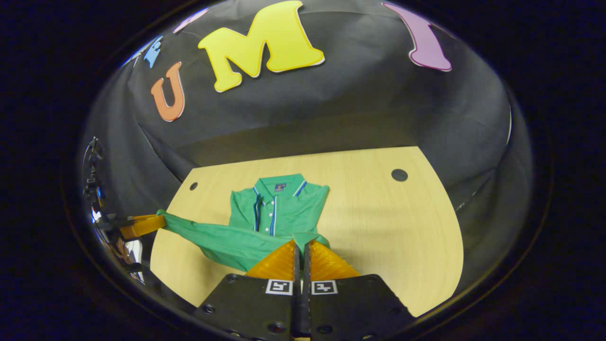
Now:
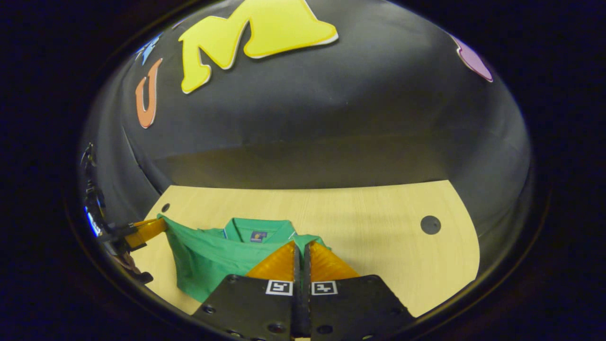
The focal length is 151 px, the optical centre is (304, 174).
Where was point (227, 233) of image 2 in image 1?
[257, 189]
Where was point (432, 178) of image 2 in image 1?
[402, 144]
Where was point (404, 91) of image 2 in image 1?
[364, 88]
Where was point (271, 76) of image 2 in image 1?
[286, 84]
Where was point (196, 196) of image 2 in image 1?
[222, 170]
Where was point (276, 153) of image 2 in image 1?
[290, 129]
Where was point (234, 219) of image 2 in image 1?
[260, 179]
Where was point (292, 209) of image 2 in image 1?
[302, 167]
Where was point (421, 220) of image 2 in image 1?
[392, 172]
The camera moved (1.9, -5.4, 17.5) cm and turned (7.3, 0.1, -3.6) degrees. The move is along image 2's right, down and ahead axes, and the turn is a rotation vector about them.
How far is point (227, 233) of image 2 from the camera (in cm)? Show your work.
Same point in image 1: (257, 189)
Lens distortion: too large to triangulate
Depth ≈ 29.7 cm
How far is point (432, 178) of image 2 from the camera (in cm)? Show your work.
Same point in image 1: (402, 144)
Lens distortion: too large to triangulate
Depth ≈ 29.7 cm
